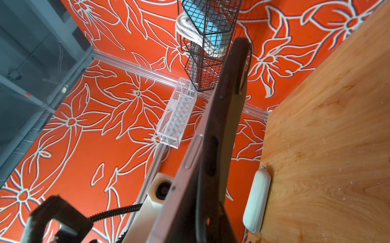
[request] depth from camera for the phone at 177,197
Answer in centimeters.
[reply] 7.3 cm
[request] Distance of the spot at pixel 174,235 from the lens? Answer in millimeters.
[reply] 67 mm
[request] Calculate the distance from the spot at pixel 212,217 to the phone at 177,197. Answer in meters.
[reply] 0.016 m
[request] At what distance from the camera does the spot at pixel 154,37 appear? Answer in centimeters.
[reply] 67.7 cm
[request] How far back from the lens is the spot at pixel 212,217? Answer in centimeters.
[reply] 6.6 cm
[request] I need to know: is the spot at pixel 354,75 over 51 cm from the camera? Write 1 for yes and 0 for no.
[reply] 0
